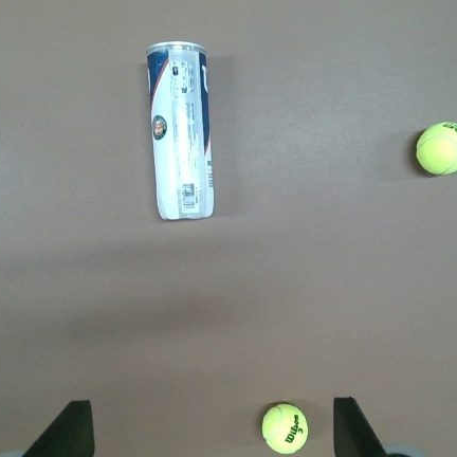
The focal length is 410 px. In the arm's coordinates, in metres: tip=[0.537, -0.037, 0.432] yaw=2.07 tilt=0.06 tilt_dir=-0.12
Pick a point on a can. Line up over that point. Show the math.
Can: at (178, 64)
Spot straight below the gripper: (240, 247)
Offset right in the image ≈ -0.068 m
Offset up in the image ≈ 0.232 m
Image right, in the arm's axes = (cos(yaw), sin(yaw)) = (cos(2.07), sin(2.07)) = (-0.479, 0.878)
Image up, in the arm's axes = (-sin(yaw), cos(yaw)) = (-0.878, -0.479)
Move = offset right × image right + offset up × image up = -0.068 × (-0.479, 0.878) + 0.232 × (-0.878, -0.479) = (-0.171, -0.171) m
Target = tip + move = (0.537, -0.037) + (-0.171, -0.171) = (0.366, -0.208) m
Length of the move = √((-0.171)² + (-0.171)²) = 0.242 m
Lined up already (within 0.02 m)? 0.242 ≥ 0.02, so no
